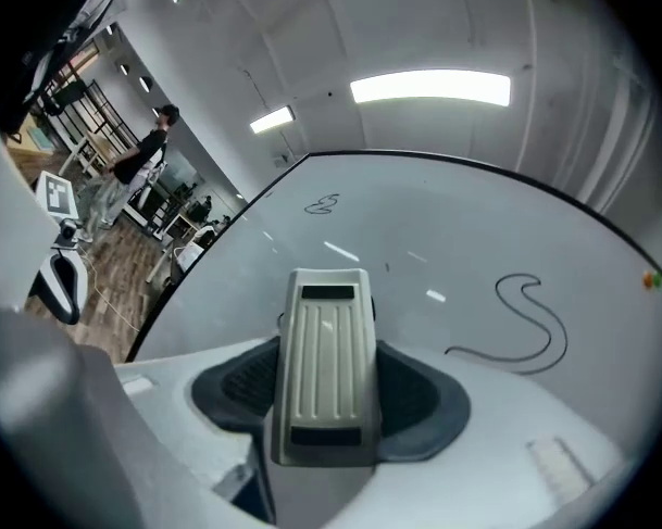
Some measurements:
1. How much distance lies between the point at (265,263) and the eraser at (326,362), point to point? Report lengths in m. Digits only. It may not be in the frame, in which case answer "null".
0.214
